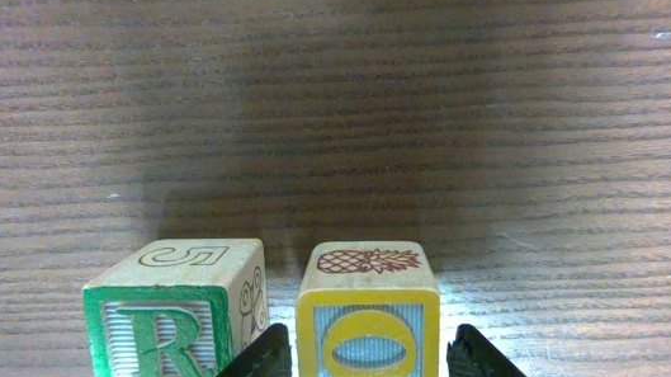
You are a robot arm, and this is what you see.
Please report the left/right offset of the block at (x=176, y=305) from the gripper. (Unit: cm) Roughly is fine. left by 4 centimeters
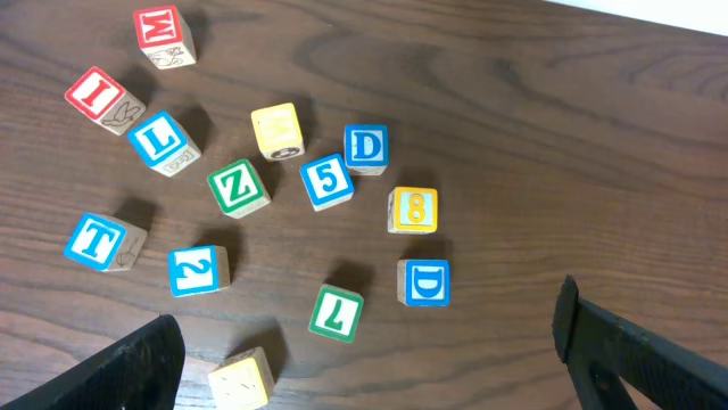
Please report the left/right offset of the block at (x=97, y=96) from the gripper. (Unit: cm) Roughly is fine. left by 18 centimeters
